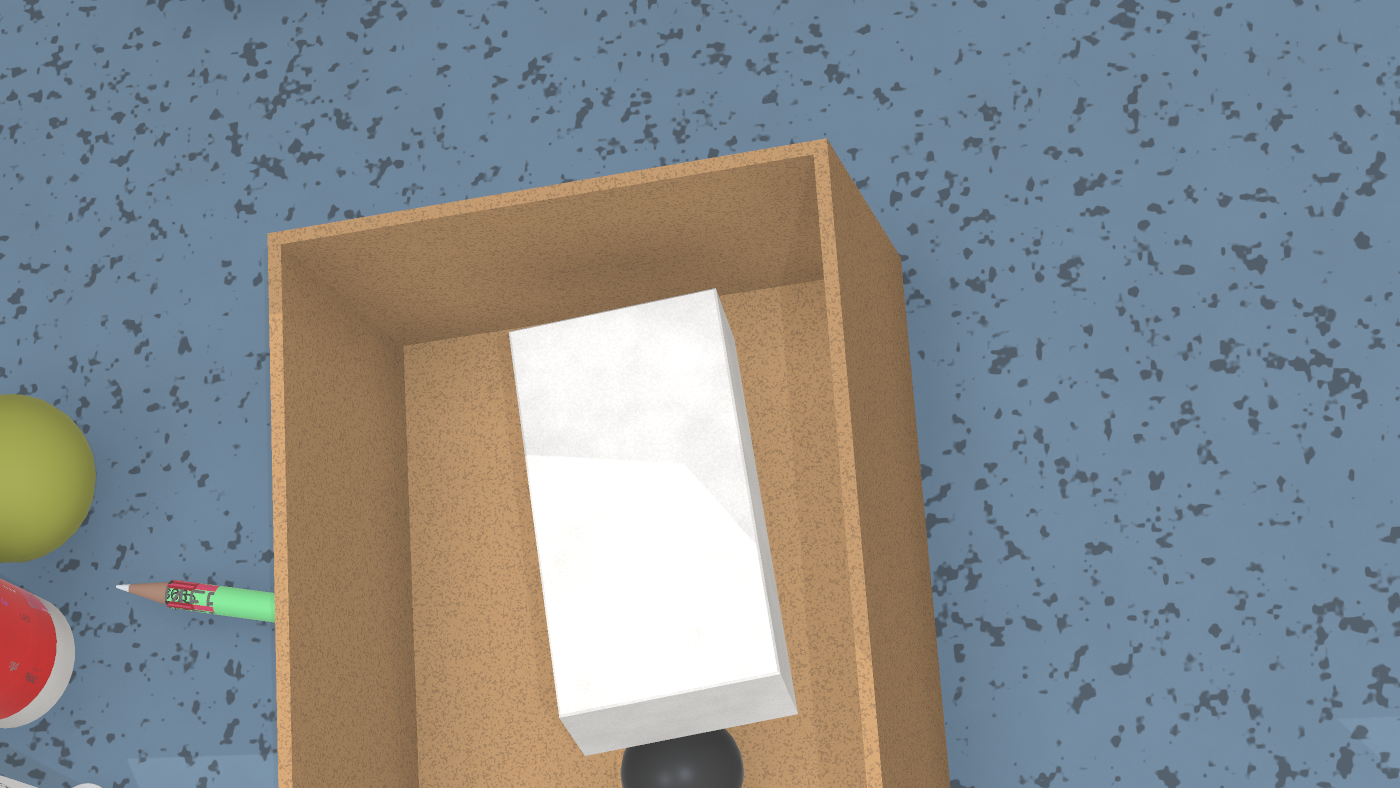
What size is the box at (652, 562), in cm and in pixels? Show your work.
True size: about 15.1 cm
Endpoints: (609, 310), (682, 736)
Size in pixels = sqrt((682 - 609)^2 + (736 - 310)^2) = 432 px
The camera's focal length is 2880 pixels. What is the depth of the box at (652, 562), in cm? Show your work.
Distance from the camera = focal length * true size / size in pixels = 2880 * 15.1 / 432 = 100.7 cm
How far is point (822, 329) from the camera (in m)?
1.060
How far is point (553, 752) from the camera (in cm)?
104.1
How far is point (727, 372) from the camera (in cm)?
99.4
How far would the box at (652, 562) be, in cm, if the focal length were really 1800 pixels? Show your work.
Distance from the camera = focal length * true size / size in pixels = 1800 * 15.1 / 432 = 62.9 cm
